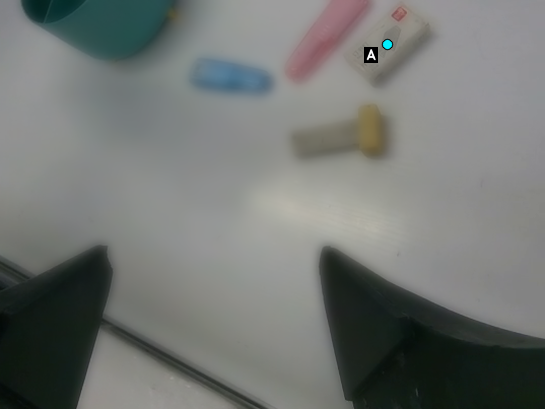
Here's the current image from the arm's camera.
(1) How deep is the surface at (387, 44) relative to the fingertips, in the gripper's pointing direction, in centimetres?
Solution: 19
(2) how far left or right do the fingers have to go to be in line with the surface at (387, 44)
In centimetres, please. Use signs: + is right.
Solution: 12
